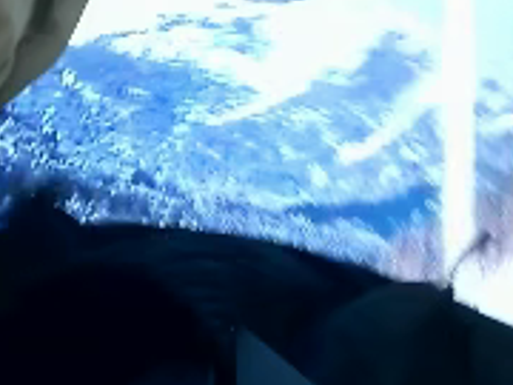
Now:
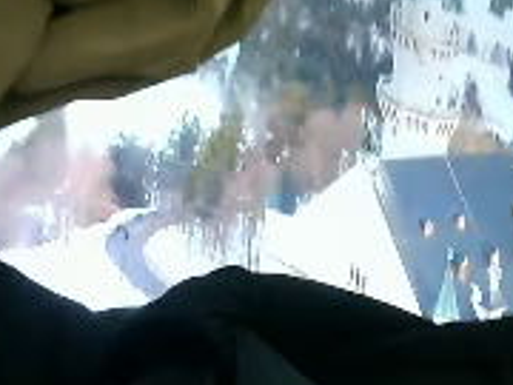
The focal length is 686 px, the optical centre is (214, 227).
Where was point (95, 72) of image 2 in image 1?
out of view
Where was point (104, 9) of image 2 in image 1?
out of view
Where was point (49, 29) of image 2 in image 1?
out of view
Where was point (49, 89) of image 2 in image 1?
out of view
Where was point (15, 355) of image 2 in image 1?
out of view
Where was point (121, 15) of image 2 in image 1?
out of view
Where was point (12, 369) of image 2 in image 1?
out of view
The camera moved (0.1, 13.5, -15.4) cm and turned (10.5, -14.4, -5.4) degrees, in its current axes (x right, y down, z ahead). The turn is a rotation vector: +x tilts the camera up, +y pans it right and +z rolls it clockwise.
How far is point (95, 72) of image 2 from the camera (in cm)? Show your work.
Same point in image 1: out of view, so can't triangulate
Depth by eye: about 49.1 cm
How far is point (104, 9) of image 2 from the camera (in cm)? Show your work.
Same point in image 1: out of view, so can't triangulate
Depth by eye: about 48.9 cm
